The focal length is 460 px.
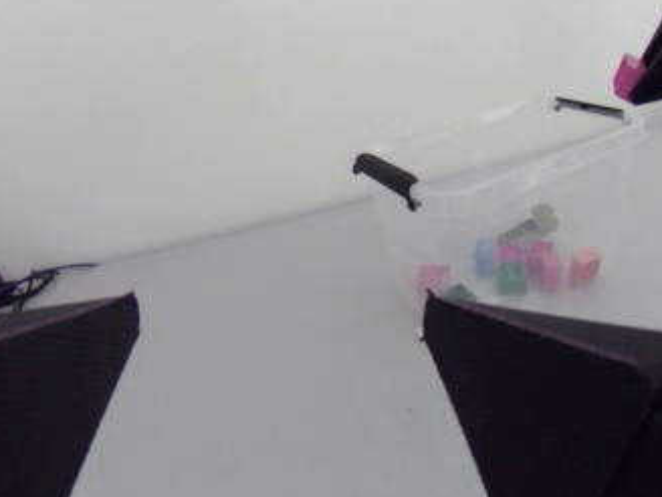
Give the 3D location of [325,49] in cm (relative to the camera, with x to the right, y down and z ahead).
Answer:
(-0.4, -31.9, 68.9)

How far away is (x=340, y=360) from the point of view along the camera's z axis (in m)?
0.456

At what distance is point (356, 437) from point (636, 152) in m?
0.759

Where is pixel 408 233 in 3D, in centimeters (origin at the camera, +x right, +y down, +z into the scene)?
(7.1, -1.3, 41.6)

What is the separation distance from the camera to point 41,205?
70.1 centimetres

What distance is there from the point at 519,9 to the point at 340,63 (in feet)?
1.209

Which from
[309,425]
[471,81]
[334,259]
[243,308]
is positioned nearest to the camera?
[309,425]

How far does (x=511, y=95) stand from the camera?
787mm

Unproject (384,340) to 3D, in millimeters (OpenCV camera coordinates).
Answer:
(57, 96, 471)

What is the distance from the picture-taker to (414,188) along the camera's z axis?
34.8 cm

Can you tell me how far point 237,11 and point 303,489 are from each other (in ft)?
2.133

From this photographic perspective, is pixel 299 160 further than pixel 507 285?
Yes

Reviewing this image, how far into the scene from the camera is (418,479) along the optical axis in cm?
31.4

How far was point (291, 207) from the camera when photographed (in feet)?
2.611

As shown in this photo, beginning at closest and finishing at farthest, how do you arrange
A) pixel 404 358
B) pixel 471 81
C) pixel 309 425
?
pixel 309 425 < pixel 404 358 < pixel 471 81

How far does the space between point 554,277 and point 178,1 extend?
64.8 cm

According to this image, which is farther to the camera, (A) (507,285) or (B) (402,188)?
(A) (507,285)

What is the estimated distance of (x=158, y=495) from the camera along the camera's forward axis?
32.7cm

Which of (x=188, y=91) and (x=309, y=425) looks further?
(x=188, y=91)

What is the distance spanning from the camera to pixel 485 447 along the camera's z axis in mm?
83

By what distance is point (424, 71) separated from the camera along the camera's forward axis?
73.6cm

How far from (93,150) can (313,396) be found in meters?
0.554

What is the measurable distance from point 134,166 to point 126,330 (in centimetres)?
69.3
